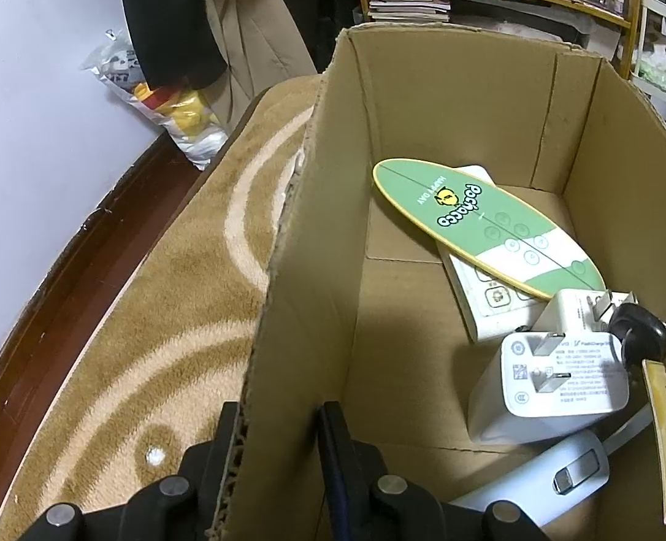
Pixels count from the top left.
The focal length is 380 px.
distance from the point at x=176, y=73 to the point at x=381, y=222 (centimeters)? Answer in a sentence.

A straight line from the point at x=176, y=73 to the point at x=381, y=222 would be 76.9 centimeters long.

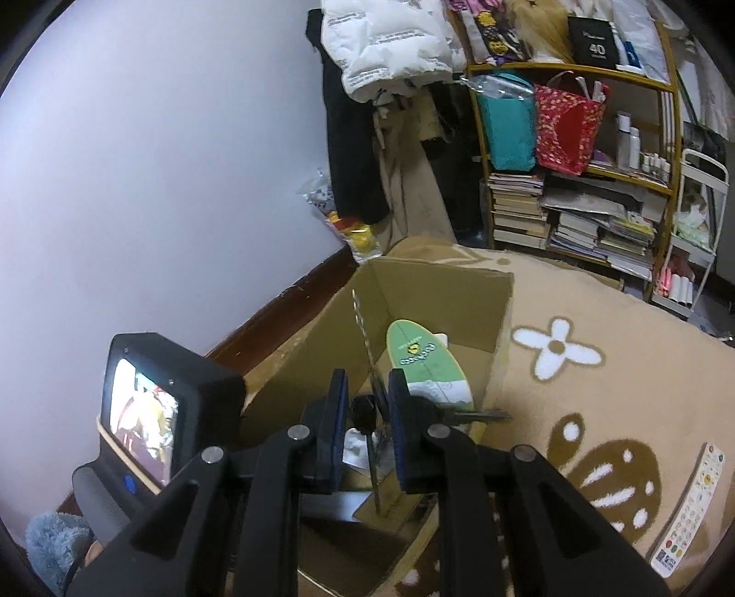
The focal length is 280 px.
distance from the point at x=245, y=261 to the point at x=411, y=81 (centimeters)? Answer in a sentence.

A straight line from the point at x=245, y=261 to the point at x=411, y=81 would be 85.6 centimeters long.

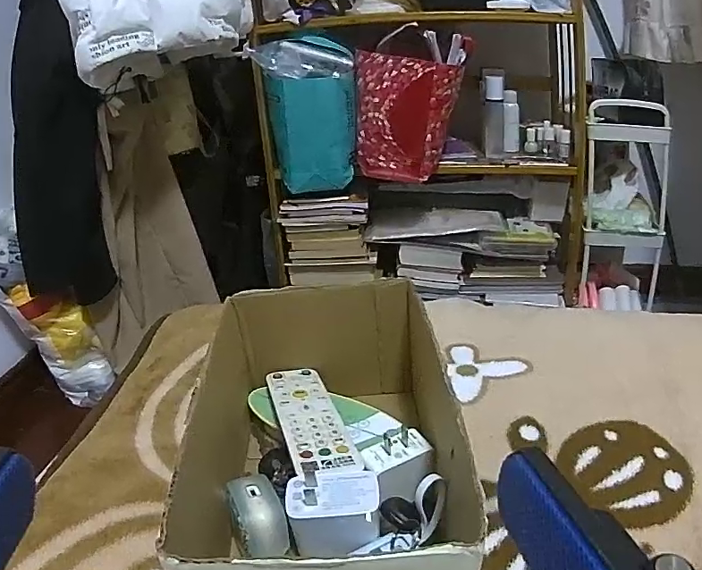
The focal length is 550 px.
distance from the point at x=444, y=215 to the point at x=479, y=94 (centimeters)? Answer in a sentence.

A straight line from the point at x=444, y=215 to the point at x=479, y=94 would be 29.8 centimeters long.

